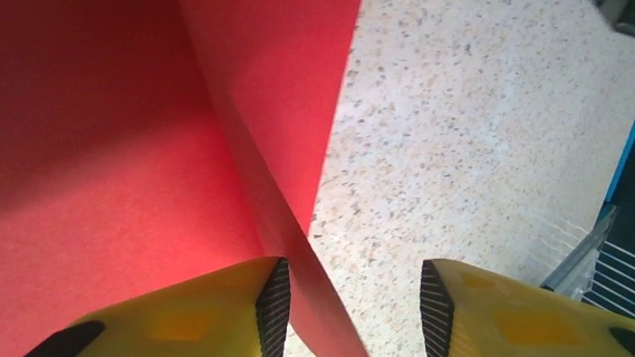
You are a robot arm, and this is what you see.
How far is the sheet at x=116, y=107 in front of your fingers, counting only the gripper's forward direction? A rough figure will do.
2 centimeters
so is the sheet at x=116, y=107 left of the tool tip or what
yes
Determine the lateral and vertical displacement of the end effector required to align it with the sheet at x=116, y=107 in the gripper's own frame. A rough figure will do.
left 6 centimeters / up 3 centimeters
